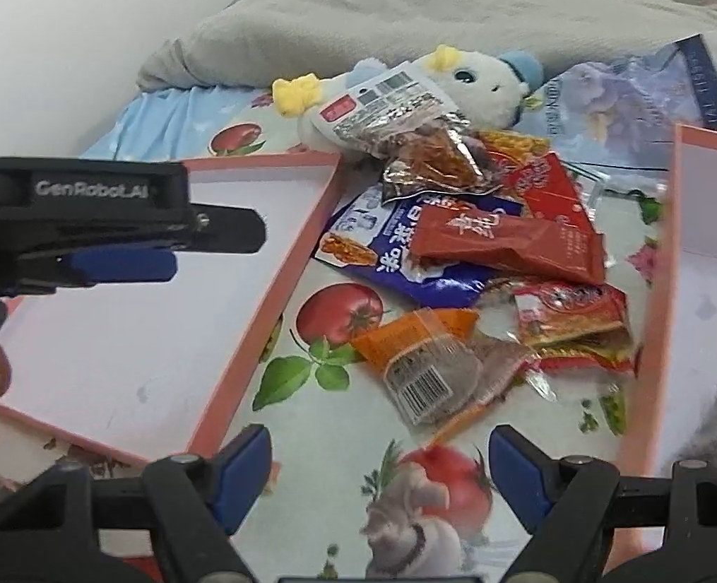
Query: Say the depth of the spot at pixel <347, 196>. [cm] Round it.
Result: 52 cm
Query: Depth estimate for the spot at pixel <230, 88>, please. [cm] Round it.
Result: 79 cm
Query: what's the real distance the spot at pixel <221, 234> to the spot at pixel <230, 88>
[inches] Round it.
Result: 27 in
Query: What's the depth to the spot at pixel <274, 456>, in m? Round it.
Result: 0.34 m
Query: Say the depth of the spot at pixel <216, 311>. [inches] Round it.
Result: 17 in
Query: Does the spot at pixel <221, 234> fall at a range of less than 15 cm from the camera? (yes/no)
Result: No
